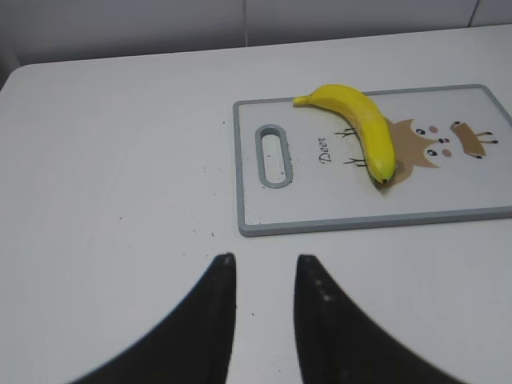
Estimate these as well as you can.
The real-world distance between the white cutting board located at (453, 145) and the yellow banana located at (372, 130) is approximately 11 centimeters.
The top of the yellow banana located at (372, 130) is 4 centimeters above the tabletop.
